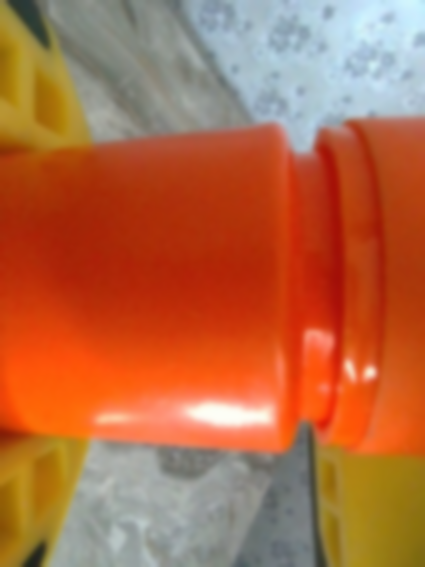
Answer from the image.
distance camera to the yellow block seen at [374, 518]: 6.9 centimeters.
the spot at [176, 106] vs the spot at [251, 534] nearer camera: The spot at [176, 106].
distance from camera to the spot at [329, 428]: 5.4 centimeters.
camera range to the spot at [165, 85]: 38.4 centimeters.
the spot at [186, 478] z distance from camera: 44.7 centimeters.
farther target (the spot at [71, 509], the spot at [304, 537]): The spot at [304, 537].
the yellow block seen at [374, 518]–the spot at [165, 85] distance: 42.5 centimeters.
